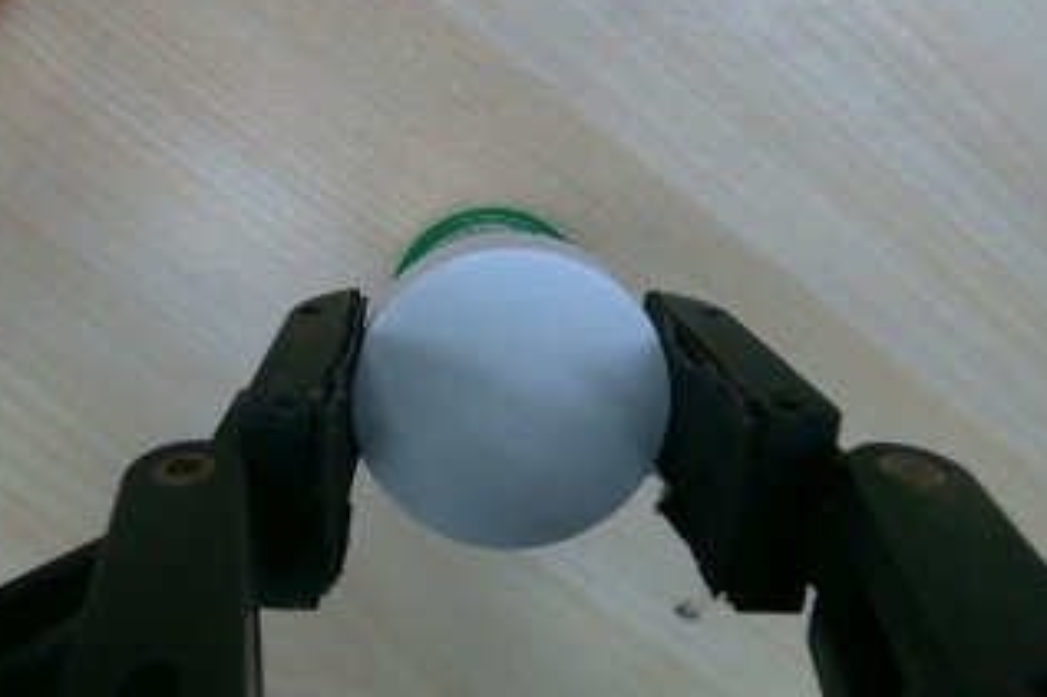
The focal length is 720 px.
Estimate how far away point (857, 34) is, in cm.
13.1
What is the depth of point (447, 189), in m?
0.14
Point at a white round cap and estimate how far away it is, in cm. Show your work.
Pixel: (513, 391)
Edges: (511, 236), (511, 546)
Apparent size = 546 - 236 = 310 px
Actual size ≈ 3.8 cm
Depth = focal length · actual size / apparent size = 720 · 3.8 / 310 = 8.8 cm
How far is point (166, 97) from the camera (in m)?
0.14
